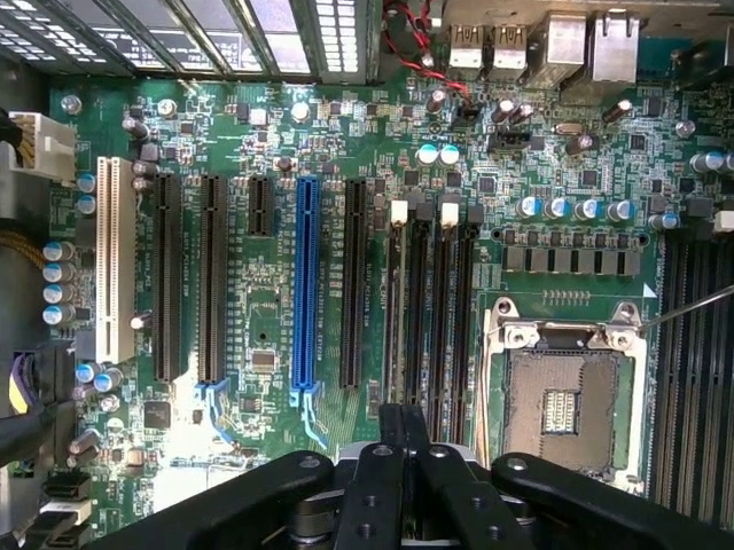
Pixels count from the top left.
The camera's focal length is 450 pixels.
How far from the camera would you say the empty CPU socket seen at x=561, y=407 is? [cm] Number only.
20.3

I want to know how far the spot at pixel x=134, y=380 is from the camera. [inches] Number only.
8.0

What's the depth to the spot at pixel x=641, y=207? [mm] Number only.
200

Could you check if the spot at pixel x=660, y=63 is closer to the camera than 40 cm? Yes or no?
Yes.

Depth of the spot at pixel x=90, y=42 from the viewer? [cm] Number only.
16.6

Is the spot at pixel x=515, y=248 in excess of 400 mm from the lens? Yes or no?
No.

